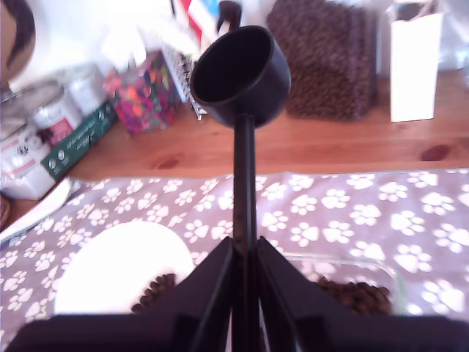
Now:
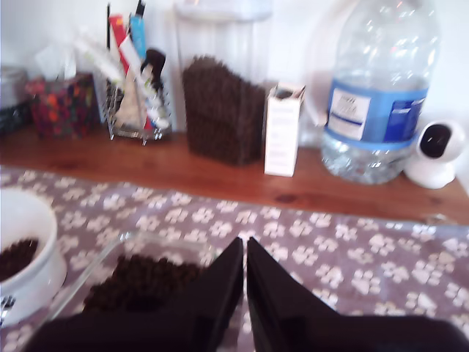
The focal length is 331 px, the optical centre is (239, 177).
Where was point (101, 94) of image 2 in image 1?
[177, 71]
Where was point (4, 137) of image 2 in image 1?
[99, 142]
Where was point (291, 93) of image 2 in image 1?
[419, 7]
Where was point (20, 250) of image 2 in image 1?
[161, 286]
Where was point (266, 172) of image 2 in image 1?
[393, 120]
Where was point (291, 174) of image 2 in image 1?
[431, 116]
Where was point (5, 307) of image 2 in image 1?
out of view
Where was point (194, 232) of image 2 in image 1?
[333, 224]
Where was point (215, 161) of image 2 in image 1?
[323, 120]
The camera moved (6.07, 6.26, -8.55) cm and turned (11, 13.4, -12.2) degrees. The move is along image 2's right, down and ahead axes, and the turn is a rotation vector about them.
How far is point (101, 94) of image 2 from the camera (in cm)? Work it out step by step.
In image 1: (177, 71)
Lens distortion: small
Without the rotation = (177, 71) rotated by (-11, -13.4, 12.2) degrees = (115, 114)
Parallax in y = 114 - 94 = 20 px
Pixels from centre = 114 - 177 = -63 px
Depth = (focal length · move down - pixels from centre · move ahead) / parallax = (331 · 6.26 - (-63) · (-8.55)) / 20 = (2072.06 - 538.65) / 20 = 1533.41 / 20 = 76.7 cm
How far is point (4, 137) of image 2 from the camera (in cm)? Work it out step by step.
In image 1: (99, 142)
Lens distortion: small
Without the rotation = (99, 142) rotated by (-11, -13.4, 12.2) degrees = (4, 164)
Parallax in y = 164 - 137 = 27 px
Pixels from centre = 164 - 177 = -13 px
Depth = (focal length · move down - pixels from centre · move ahead) / parallax = (331 · 6.26 - (-13) · (-8.55)) / 27 = (2072.06 - 111.15) / 27 = 1960.91 / 27 = 72.6 cm
